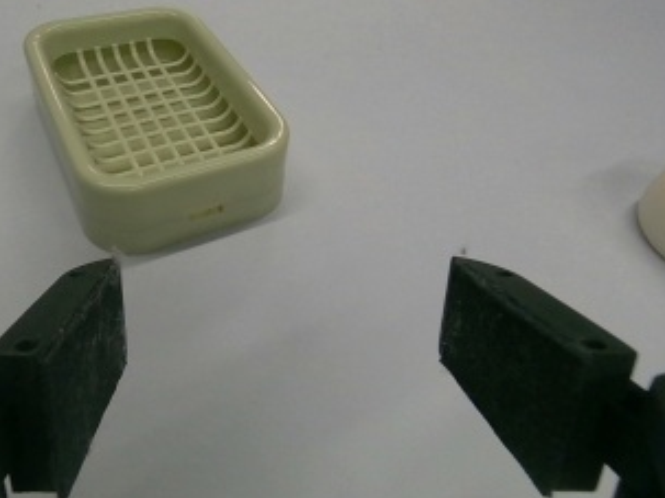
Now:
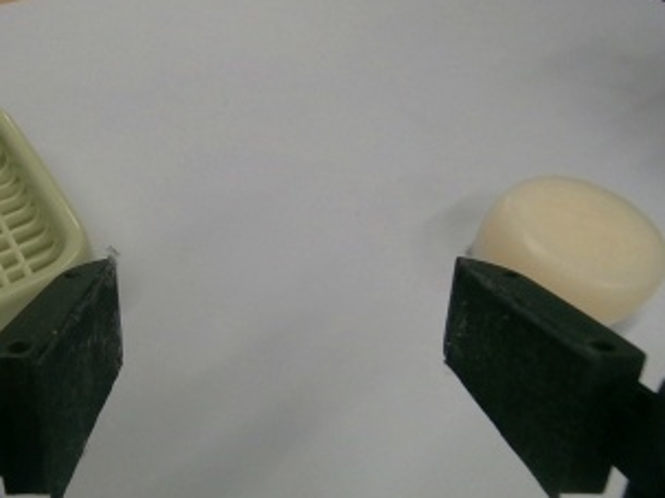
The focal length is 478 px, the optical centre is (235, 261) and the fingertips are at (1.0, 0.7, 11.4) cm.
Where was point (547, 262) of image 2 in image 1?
out of view
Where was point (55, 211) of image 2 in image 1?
[253, 105]
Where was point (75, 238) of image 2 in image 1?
[277, 129]
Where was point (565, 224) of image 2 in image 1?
out of view
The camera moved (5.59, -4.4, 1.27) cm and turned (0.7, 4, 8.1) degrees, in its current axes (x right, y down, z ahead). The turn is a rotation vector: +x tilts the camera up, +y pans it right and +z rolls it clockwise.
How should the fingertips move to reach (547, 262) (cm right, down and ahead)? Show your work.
In image 1: out of view, so can't triangulate
Depth ≈ 17.8 cm
Right of the camera = (x - centre x) × depth / focal length = (547 - 235) × 17.8 / 478 = 11.6 cm
Down from the camera = (y - centre y) × depth / focal length = (262 - 261) × 17.8 / 478 = 0.0 cm
From the fingertips = (right, down, depth) - fingertips = (11.6, 0.0, 17.8) - (1.0, 0.7, 11.4) = (10.6, -0.7, 6.4) cm
Would closing now pinch that exact spot? no
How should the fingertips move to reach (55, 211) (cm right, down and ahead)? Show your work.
In image 1: (253, 105)
Lens distortion: small
Without the rotation = (253, 105) rotated by (-0.7, -4, -8.1) degrees = (198, 113)
Shift in x = 198 - 55 = 143 px
Pixels from centre = 198 - 235 = -37 px
Depth = (focal length × move right - pixels from centre × move ahead) / shift = (478 × 5.59 - (-37) × 1.27) / 143 = (2672.02 - (-46.99)) / 143 = 2719.01 / 143 = 19.0 cm
Right of the camera = (x - centre x) × depth / focal length = (55 - 235) × 19.0 / 478 = -7.2 cm
Down from the camera = (y - centre y) × depth / focal length = (211 - 261) × 19.0 / 478 = -2.0 cm
From the fingertips = (right, down, depth) - fingertips = (-7.2, -2.0, 19.0) - (1.0, 0.7, 11.4) = (-8.2, -2.7, 7.6) cm
Would closing now pinch that exact spot? no
